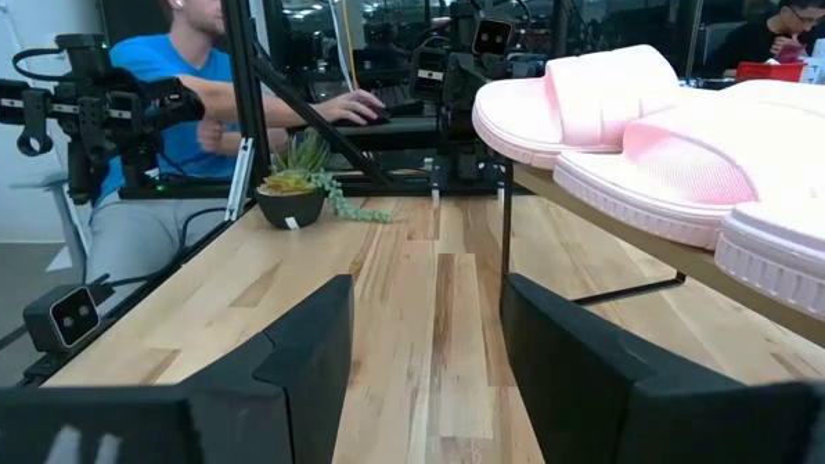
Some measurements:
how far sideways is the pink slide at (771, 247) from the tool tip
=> right: 12.4 cm
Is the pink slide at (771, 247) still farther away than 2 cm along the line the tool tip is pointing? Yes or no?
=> yes
